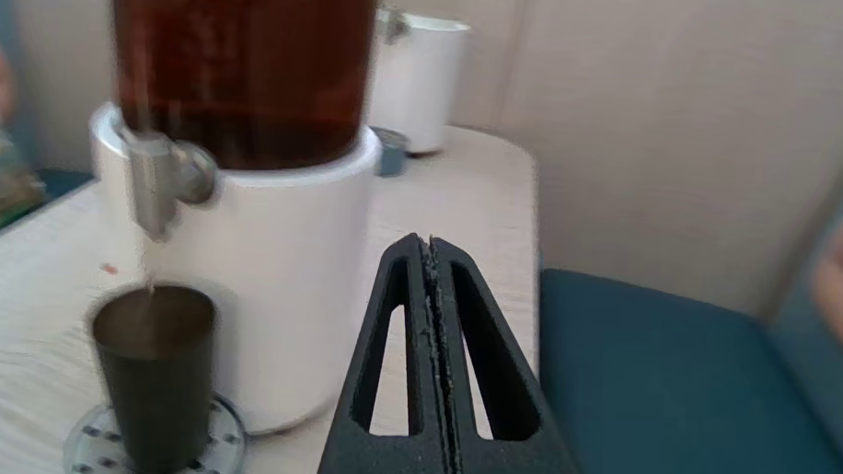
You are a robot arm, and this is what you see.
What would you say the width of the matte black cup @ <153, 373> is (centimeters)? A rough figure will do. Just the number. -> 6
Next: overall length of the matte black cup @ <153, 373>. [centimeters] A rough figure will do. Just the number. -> 12
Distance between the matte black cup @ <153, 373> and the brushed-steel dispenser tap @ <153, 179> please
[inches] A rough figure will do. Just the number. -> 4
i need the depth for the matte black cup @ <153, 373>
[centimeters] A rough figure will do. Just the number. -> 34
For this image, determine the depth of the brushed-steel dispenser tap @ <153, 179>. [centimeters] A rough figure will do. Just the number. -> 32
